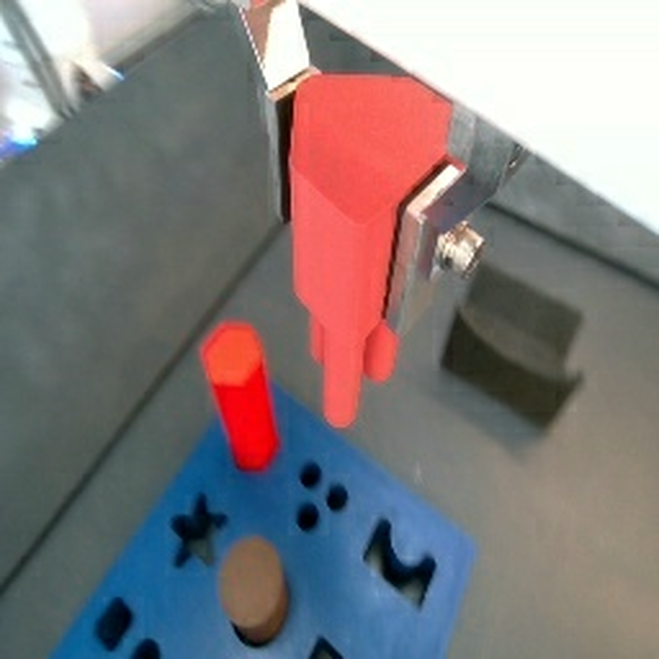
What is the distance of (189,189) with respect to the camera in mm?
468

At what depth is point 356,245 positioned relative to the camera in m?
0.123

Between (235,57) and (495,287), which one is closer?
(495,287)

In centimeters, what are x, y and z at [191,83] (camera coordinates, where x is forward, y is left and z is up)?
(47.7, 15.5, 22.3)

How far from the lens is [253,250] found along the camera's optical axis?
52.2 cm

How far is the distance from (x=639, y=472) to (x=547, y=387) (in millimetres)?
117

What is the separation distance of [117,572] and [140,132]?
1.086ft

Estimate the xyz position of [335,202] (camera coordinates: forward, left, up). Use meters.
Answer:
(0.123, -0.004, 0.030)

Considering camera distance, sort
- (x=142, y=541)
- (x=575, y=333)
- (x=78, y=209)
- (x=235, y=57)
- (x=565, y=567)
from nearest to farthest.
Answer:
(x=142, y=541) < (x=565, y=567) < (x=78, y=209) < (x=575, y=333) < (x=235, y=57)

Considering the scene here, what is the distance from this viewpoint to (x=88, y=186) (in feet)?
1.314

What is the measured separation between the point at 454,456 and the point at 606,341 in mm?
223

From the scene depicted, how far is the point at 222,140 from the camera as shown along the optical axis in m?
0.498

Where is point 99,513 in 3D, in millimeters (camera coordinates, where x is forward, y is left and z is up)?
(376, 209, -128)

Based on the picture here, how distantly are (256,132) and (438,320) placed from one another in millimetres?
297

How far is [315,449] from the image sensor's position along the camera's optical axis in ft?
1.150

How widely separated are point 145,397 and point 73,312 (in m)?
0.095

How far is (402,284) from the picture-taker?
140 millimetres

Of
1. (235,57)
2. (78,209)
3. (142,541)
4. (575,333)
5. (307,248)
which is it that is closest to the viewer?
(307,248)

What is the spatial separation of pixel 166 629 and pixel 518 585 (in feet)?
0.941

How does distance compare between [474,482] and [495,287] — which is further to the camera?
[495,287]

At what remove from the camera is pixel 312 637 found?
0.931ft

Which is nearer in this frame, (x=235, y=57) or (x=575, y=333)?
(x=575, y=333)

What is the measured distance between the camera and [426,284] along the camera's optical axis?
5.62 inches
